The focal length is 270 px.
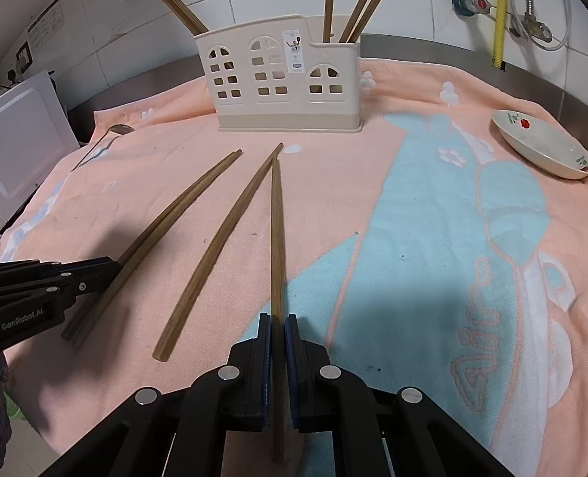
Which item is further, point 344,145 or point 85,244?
point 344,145

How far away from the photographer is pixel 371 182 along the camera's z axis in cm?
21.1

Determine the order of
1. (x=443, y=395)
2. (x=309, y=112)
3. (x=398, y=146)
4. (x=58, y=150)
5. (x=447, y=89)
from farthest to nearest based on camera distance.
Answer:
1. (x=58, y=150)
2. (x=447, y=89)
3. (x=309, y=112)
4. (x=398, y=146)
5. (x=443, y=395)

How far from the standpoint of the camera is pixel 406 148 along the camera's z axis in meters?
0.253

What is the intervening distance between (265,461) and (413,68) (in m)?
0.480

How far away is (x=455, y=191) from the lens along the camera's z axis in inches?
7.66

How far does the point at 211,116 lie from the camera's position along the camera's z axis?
1.291 ft

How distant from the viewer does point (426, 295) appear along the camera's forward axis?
131 millimetres

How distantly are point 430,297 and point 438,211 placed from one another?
0.078 metres

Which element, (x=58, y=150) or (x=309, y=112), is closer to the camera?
(x=309, y=112)

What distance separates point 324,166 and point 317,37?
145 millimetres

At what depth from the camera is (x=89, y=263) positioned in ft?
0.474

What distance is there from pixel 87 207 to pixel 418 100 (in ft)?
1.641

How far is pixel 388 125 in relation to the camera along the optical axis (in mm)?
299

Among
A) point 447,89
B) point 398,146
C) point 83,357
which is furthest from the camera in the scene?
point 447,89

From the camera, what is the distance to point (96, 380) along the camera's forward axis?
10.6cm

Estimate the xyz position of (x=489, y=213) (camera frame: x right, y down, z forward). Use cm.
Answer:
(15.8, -2.3, 17.1)

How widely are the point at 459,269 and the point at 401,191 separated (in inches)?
3.31

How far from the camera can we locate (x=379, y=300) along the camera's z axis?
0.437 feet

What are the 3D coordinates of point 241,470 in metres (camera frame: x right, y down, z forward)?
(-0.020, 0.097, 0.077)

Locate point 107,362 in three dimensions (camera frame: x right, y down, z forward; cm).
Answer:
(-11.0, 7.2, 11.5)

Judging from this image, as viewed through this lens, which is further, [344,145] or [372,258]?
[344,145]
